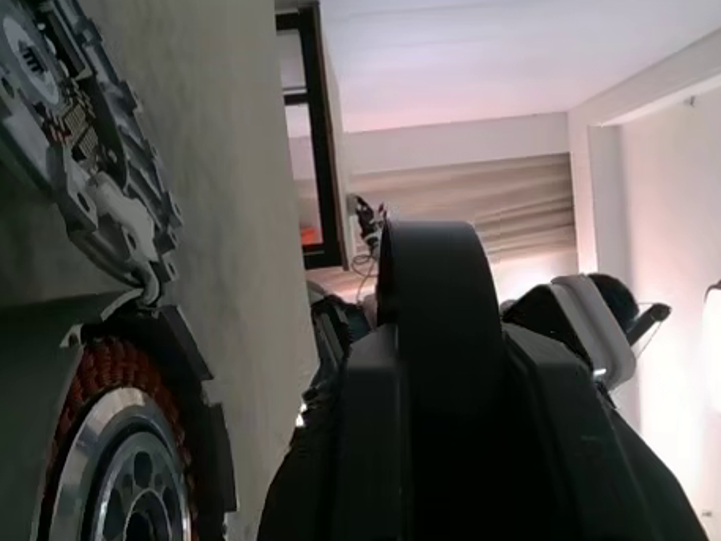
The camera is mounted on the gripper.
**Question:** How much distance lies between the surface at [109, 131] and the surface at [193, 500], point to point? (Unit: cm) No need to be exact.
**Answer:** 10 centimeters

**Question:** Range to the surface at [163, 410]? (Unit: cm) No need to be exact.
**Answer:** 15 centimeters

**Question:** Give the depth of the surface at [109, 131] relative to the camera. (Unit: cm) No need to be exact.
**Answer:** 15 centimeters

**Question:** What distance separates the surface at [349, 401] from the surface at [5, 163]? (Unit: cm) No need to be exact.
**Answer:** 7 centimeters

